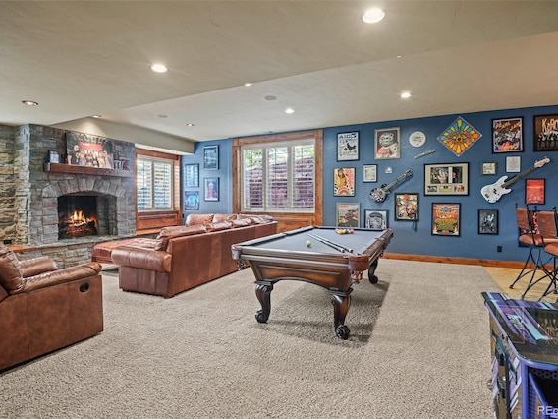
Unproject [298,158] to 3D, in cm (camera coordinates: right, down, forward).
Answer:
(46, -121, 725)

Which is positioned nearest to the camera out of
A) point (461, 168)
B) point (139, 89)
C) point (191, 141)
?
point (139, 89)

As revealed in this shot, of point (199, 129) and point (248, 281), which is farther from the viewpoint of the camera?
point (199, 129)

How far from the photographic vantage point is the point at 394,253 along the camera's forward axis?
6.19 m

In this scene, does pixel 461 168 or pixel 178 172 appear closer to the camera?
pixel 461 168

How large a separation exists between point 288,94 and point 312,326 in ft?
11.0

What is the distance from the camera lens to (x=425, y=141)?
584 cm

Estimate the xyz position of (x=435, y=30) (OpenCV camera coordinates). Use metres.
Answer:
(1.20, -1.36, 2.29)

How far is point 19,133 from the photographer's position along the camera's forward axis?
543 cm

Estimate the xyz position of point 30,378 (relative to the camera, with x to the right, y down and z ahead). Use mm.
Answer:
(-1681, 1143, 2110)

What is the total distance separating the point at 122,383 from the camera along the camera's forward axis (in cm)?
202

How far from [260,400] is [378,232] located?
9.73 ft

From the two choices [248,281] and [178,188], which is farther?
[178,188]

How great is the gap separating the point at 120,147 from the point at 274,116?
3460mm

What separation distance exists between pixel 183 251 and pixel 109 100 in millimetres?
2212

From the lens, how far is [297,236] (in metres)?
4.01

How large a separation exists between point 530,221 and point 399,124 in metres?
3.00

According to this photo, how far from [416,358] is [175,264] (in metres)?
2.80

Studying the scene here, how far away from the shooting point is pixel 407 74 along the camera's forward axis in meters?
3.78

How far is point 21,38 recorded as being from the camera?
8.19 ft

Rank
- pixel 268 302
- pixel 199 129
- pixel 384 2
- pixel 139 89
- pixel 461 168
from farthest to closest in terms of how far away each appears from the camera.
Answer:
pixel 199 129
pixel 461 168
pixel 139 89
pixel 268 302
pixel 384 2

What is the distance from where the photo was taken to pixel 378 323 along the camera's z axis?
291cm

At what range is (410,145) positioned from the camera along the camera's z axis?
598 centimetres
